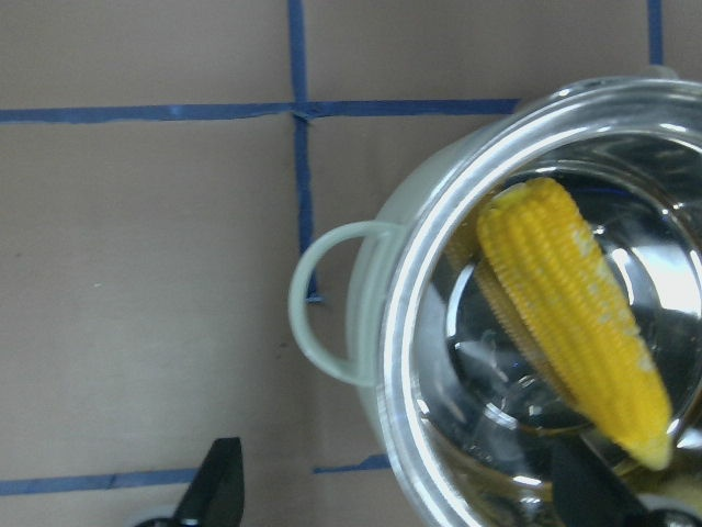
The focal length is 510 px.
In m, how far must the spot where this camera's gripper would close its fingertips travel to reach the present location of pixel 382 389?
0.076

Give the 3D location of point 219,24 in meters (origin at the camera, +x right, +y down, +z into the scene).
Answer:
(-0.088, -0.154, 0.328)

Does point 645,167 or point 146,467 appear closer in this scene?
point 645,167

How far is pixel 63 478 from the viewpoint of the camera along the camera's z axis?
0.345 m

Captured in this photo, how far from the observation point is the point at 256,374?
1.145 ft

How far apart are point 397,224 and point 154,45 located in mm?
211

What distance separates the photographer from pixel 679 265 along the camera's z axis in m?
0.332

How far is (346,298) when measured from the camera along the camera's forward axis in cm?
34.9

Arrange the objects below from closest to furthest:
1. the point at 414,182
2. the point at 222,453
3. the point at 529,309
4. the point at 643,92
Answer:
the point at 222,453, the point at 643,92, the point at 529,309, the point at 414,182

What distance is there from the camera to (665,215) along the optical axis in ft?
1.069

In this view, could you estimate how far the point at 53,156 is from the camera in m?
0.329

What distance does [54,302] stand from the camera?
0.337m

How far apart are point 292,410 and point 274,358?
0.038 meters

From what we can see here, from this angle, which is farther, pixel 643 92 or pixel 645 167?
pixel 645 167

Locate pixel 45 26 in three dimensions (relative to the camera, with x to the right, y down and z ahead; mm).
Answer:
(-198, -151, 322)

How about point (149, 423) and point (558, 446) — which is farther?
point (149, 423)

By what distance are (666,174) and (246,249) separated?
0.267 m

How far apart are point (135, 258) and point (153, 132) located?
8.4 cm

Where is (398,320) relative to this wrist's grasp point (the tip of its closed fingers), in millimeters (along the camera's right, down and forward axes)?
(8, -32, 70)

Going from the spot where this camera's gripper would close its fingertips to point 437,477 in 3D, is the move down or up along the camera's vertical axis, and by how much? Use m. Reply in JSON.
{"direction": "down", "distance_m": 0.044}

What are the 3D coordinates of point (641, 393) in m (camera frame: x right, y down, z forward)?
(0.158, 0.073, 0.281)

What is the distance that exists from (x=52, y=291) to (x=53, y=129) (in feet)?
0.348

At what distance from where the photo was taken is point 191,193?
337 mm

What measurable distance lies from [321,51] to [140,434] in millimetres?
286

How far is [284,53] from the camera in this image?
33.2cm

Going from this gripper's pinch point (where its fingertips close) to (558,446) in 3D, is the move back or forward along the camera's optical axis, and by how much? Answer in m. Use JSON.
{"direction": "back", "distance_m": 0.018}

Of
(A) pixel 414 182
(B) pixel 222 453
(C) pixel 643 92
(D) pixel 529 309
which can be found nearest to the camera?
(B) pixel 222 453
